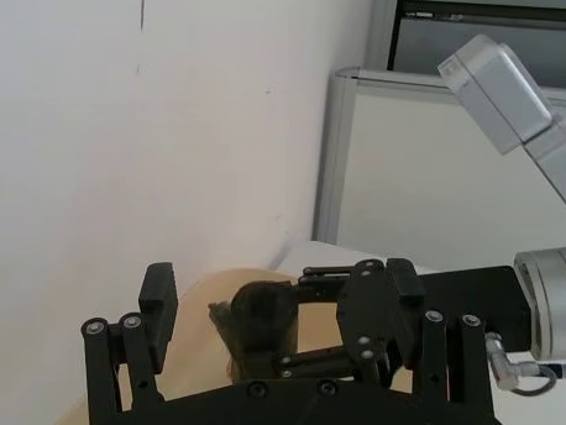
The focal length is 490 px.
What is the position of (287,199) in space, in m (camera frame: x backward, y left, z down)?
(-0.698, -0.006, -0.018)

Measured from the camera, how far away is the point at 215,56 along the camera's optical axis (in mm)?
387

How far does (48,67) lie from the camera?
238 millimetres

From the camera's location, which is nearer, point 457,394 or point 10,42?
point 457,394

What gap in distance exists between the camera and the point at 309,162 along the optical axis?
765 millimetres

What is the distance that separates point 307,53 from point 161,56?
308 mm

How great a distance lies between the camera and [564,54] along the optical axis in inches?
41.55

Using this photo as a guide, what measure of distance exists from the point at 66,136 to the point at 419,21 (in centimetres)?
100.8

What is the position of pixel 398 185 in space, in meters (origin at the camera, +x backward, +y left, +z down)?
(-0.742, -0.173, -0.040)

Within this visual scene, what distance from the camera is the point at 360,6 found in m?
0.818

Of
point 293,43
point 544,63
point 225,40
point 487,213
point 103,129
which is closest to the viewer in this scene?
point 103,129

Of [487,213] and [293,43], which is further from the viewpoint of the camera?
[487,213]

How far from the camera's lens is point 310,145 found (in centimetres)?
74.4

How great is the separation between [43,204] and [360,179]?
55.9 centimetres

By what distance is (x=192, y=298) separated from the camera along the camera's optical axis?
1.509 ft

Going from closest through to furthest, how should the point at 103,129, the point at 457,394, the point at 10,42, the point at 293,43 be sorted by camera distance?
1. the point at 457,394
2. the point at 10,42
3. the point at 103,129
4. the point at 293,43

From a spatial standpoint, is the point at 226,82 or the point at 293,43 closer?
the point at 226,82

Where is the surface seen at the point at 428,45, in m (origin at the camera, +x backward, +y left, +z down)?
(-1.108, -0.323, -0.373)

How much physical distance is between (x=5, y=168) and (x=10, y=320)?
0.086m

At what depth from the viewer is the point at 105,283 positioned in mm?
330

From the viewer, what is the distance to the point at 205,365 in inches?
18.54

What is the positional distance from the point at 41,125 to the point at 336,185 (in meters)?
0.571

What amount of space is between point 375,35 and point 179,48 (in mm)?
706
